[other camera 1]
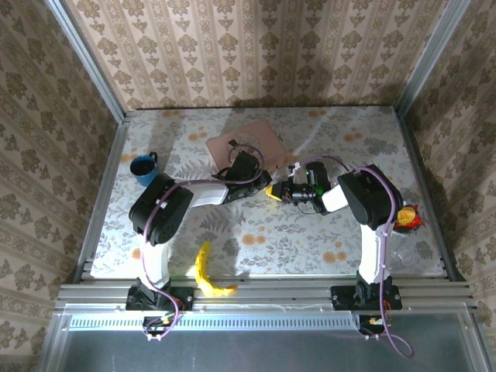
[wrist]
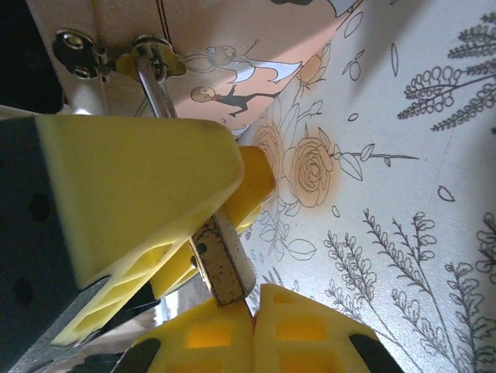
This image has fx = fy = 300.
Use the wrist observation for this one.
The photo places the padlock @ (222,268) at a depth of 7.7 cm.
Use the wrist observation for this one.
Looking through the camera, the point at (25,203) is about 6.0 cm away.
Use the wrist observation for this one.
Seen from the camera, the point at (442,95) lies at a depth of 6.4 cm.
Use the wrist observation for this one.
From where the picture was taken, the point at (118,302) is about 7.8 cm away.
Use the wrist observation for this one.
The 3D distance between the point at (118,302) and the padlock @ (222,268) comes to 2.9 cm.
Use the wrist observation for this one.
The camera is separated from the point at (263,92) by 13.2 cm.
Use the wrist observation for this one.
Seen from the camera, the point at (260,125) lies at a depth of 15.4 cm.
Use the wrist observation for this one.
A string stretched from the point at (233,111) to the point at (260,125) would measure 1.7 cm.
